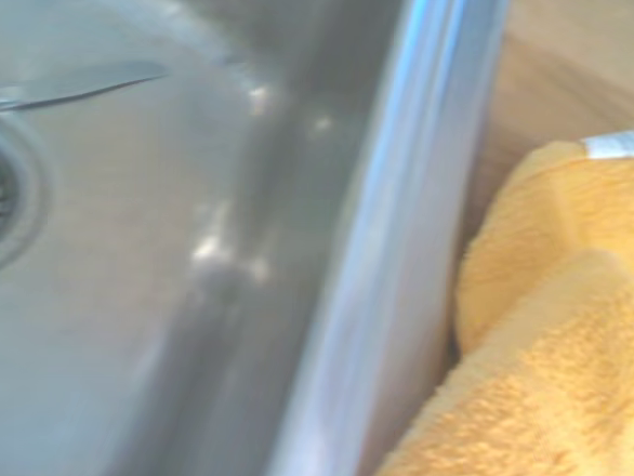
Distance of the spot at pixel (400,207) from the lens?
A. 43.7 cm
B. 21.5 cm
B. 21.5 cm
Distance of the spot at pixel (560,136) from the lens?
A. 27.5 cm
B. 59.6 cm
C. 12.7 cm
A. 27.5 cm
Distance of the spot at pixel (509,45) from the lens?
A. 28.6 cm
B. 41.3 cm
A. 28.6 cm
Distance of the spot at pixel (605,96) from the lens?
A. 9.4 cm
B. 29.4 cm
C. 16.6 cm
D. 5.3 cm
B. 29.4 cm
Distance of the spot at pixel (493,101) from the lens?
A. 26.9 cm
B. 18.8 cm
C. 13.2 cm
A. 26.9 cm
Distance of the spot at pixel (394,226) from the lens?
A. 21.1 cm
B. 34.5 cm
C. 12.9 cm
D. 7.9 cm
A. 21.1 cm
